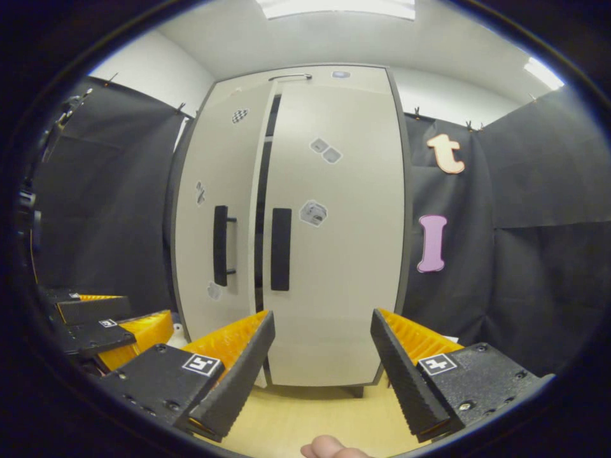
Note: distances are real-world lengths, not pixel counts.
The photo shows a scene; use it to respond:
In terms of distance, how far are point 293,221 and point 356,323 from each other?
249 millimetres

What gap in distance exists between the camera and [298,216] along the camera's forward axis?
1.146 ft

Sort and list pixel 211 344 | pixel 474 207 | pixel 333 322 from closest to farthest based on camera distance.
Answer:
pixel 211 344, pixel 333 322, pixel 474 207

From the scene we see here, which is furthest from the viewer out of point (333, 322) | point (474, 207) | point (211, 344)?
point (474, 207)

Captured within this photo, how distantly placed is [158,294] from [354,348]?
3.311 ft

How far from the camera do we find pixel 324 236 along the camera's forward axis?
1.134 feet

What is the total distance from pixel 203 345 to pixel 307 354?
1.135ft

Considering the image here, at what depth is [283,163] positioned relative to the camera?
35.3 centimetres

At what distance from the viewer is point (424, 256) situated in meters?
0.828

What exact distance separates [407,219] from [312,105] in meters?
0.323

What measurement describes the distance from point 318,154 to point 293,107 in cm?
14.6

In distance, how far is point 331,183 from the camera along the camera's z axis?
1.134ft

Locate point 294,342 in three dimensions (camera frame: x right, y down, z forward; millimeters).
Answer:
(-25, 256, 347)

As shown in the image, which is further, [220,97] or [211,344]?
[220,97]

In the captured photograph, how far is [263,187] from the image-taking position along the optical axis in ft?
1.160

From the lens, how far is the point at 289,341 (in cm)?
34.8

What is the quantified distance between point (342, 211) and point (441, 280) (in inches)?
32.29

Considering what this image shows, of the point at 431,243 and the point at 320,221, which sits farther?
the point at 431,243

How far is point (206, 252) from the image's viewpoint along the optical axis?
0.363 meters

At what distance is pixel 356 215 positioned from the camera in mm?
342

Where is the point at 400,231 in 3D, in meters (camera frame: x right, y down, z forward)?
(0.169, 0.004, 0.334)

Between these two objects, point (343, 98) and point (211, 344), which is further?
point (343, 98)

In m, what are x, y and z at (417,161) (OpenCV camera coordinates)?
(0.544, -0.387, 0.845)
